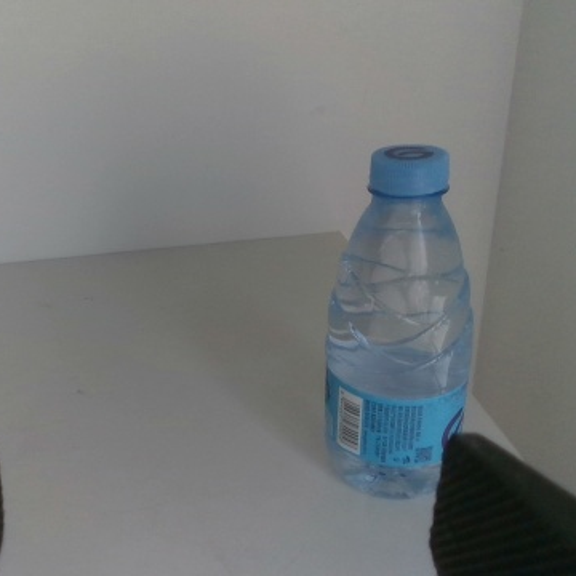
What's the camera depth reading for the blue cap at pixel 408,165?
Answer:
approximately 29.9 centimetres
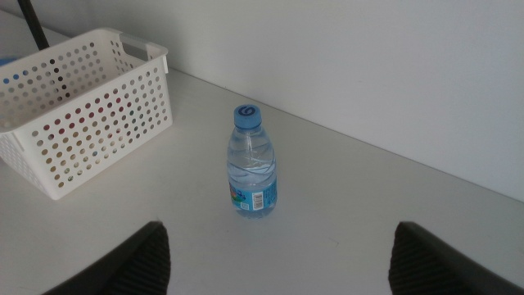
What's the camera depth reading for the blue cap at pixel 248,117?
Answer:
approximately 41.6 centimetres
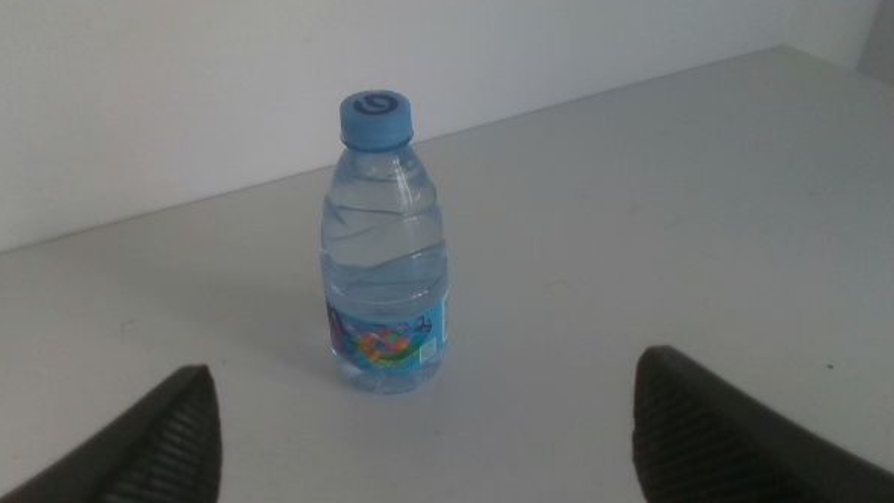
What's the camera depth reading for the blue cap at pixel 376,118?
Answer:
approximately 29.5 centimetres
